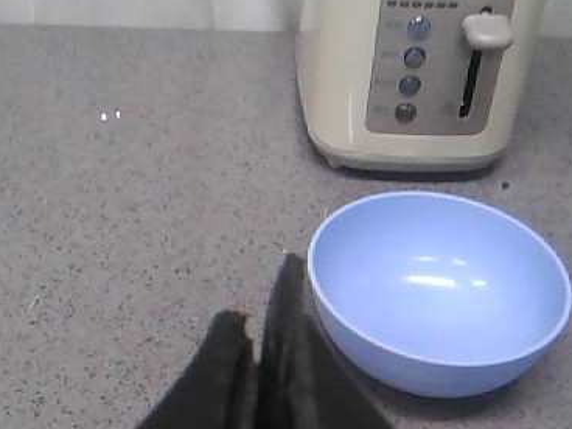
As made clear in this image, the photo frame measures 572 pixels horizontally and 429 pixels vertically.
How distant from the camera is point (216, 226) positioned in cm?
50.4

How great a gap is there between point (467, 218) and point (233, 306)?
14.5 cm

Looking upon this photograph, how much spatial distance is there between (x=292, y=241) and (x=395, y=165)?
10.0cm

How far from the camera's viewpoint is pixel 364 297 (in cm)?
43.8

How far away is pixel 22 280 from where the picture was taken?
0.46 m

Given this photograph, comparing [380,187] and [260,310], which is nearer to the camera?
[260,310]

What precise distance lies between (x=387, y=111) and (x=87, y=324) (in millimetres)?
237

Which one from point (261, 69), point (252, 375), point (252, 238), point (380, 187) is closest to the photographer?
point (252, 375)

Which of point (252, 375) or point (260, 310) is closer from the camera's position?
point (252, 375)

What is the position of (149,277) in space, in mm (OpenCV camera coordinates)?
(-83, 38, 462)

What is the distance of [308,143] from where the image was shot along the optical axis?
591 mm

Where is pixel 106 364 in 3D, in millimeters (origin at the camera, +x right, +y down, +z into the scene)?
(-96, 80, 407)

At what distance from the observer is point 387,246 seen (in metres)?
0.45

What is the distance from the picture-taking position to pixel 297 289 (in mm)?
135

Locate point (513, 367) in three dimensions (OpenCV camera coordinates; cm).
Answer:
(10.5, 7.0, 35.7)

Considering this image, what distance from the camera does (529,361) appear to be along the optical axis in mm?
360

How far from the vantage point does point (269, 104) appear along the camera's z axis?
63.8 cm

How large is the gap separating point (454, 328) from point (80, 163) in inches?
11.54

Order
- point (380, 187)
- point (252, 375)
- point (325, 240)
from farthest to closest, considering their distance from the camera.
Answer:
point (380, 187) > point (325, 240) > point (252, 375)

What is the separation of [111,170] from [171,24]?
0.26 m

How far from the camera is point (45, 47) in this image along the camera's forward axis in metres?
0.71

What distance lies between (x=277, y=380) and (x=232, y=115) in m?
0.53

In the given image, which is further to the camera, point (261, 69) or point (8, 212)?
point (261, 69)
